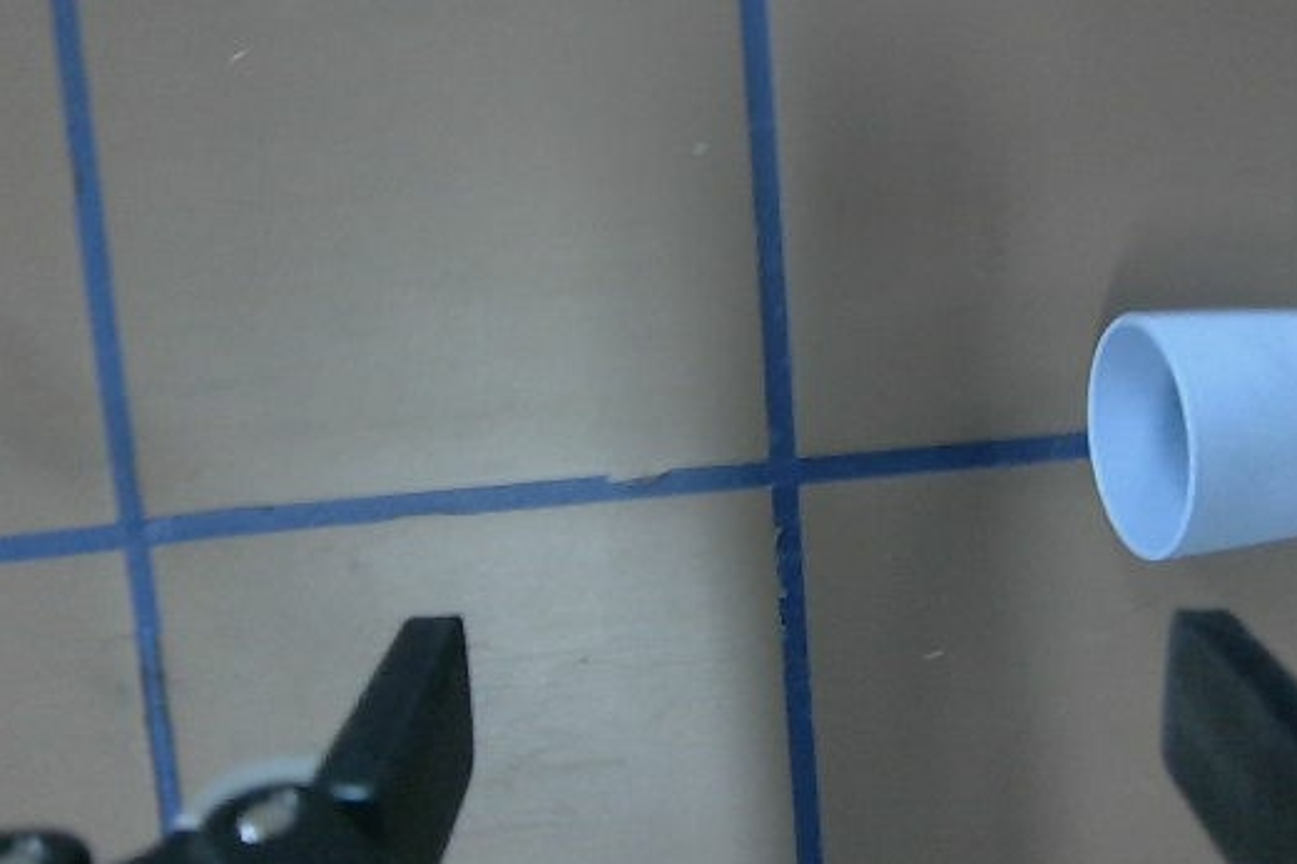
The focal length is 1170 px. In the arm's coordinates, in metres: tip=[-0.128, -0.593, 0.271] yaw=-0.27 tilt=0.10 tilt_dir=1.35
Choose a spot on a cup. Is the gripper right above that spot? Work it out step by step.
Cup: pixel (1240, 424)
Where the gripper would land: (785, 380)
Offset right in the image ≈ 0.136 m
Offset up in the image ≈ -0.006 m
Image right, in the arm's axes = (cos(yaw), sin(yaw)) = (cos(-0.27), sin(-0.27)) = (0.964, -0.267)
Image up, in the arm's axes = (-sin(yaw), cos(yaw)) = (0.267, 0.964)
Move = offset right × image right + offset up × image up = 0.136 × (0.964, -0.267) + (-0.006) × (0.267, 0.964) = (0.130, -0.042) m
Target = tip + move = (-0.128, -0.593) + (0.130, -0.042) = (0.002, -0.635) m
Distance to move = √(0.130² + (-0.042)²) = 0.137 m
Lined up (within 0.02 m)? 0.137 ≥ 0.02, so no
